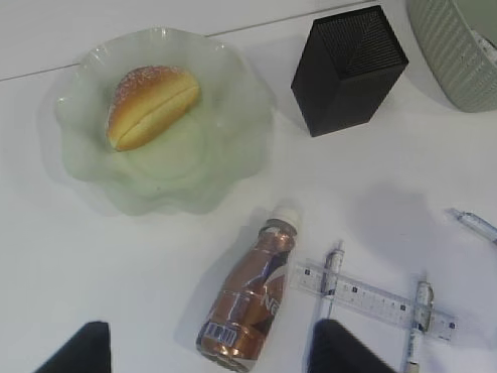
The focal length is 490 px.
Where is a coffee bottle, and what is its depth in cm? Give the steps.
Position in the image: (246, 296)
Edges: (228, 275), (280, 301)
Span in pixels = sqrt((280 - 228)**2 + (301 - 275)**2) = 58 px
True span ~ 5.4 cm
Distance = focal length * true span / span in pixels = 490 * 5.4 / 58 = 45.6 cm
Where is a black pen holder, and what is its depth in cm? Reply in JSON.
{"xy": [349, 69], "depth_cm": 47.1}
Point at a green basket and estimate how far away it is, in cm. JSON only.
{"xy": [473, 51], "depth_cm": 51.2}
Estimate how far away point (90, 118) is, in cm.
53.2
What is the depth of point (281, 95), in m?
0.585
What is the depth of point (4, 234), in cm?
51.6
